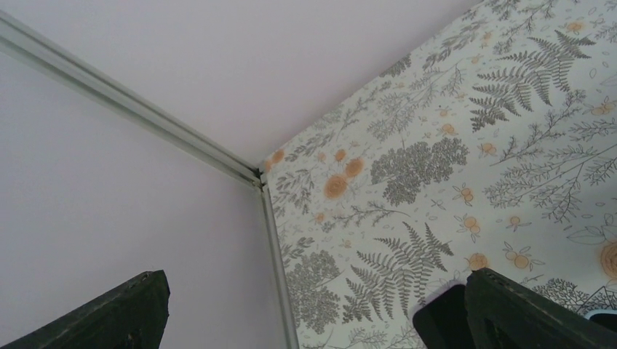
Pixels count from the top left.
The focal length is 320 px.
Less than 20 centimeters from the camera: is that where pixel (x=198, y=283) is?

no

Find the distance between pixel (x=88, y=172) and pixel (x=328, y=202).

31.3 centimeters

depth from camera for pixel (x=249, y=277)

49.4 centimeters

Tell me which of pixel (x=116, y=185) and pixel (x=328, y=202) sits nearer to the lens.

pixel (x=116, y=185)

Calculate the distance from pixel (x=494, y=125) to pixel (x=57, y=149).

50.8 centimeters

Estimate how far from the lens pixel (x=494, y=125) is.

37.9 centimeters

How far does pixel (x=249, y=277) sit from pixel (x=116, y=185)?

23.4 centimeters

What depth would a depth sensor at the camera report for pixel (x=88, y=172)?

36.5 centimeters

